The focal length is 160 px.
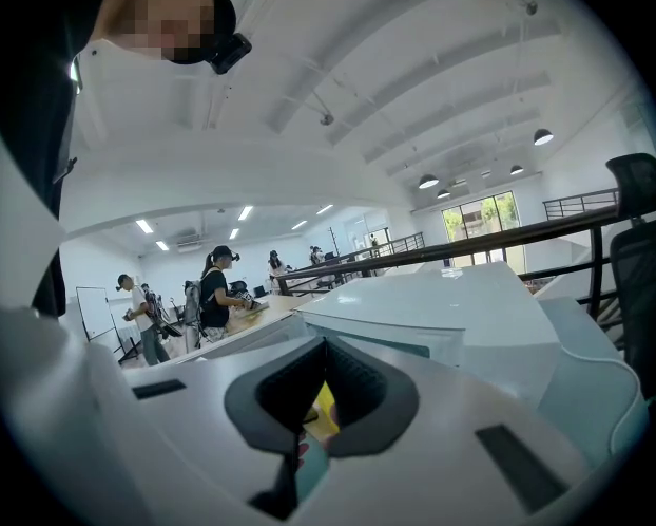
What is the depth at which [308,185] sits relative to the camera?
9.733 ft

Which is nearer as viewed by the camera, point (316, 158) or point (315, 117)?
point (315, 117)

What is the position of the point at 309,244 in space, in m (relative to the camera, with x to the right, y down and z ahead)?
(-0.643, -0.644, 5.503)

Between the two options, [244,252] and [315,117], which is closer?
[315,117]

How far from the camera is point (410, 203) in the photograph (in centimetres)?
571.4

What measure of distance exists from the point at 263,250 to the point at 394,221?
450.3cm

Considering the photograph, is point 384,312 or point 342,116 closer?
point 384,312

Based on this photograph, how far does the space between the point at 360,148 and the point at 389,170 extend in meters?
1.767

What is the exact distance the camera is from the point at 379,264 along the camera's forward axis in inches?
38.58

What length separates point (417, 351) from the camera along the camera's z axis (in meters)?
0.187

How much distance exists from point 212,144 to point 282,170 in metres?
1.259

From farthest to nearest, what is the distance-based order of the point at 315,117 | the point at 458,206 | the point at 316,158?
the point at 458,206
the point at 316,158
the point at 315,117

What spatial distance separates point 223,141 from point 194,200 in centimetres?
115.2

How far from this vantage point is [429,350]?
0.561 ft

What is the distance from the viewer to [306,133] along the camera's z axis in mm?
2808

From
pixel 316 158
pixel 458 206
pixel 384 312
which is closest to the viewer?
pixel 384 312

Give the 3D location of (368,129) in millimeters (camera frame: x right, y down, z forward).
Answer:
(961, -3138, 3036)

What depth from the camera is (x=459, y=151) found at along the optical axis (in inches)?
147.57

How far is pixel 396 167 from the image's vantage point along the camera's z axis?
473.8 centimetres

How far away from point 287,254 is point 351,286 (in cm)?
494.4

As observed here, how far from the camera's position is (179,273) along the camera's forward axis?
4304 mm

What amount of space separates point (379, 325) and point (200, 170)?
108.00 inches

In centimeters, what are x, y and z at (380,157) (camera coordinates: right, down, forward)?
(154.5, -309.2, 407.6)
